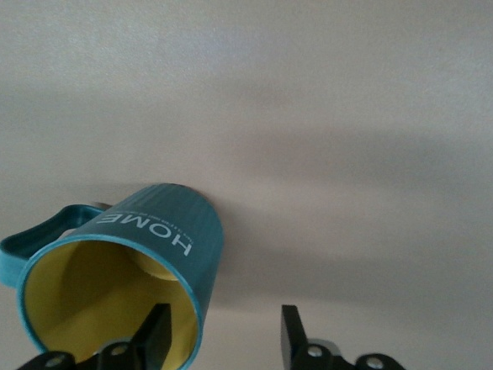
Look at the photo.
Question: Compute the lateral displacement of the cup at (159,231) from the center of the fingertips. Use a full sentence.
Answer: For the fingers to line up with the cup at (159,231), the hand should shift 0.029 m left.

